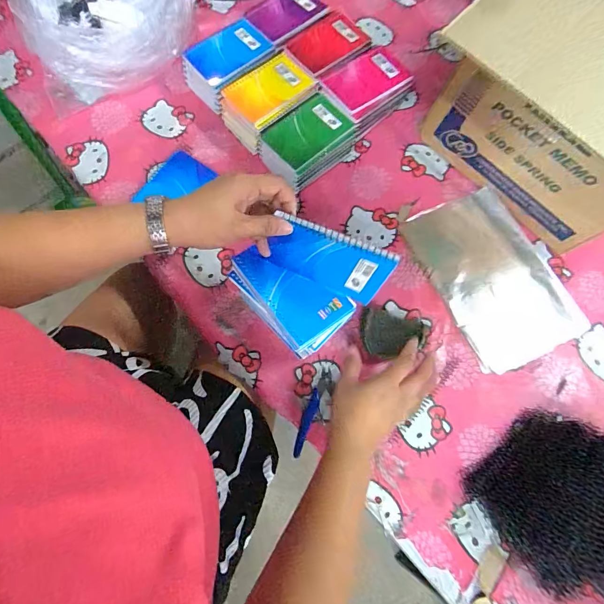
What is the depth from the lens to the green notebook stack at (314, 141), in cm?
59.4
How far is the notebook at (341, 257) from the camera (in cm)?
39.5
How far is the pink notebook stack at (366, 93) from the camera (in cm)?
62.5
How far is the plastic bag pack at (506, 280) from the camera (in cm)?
56.5
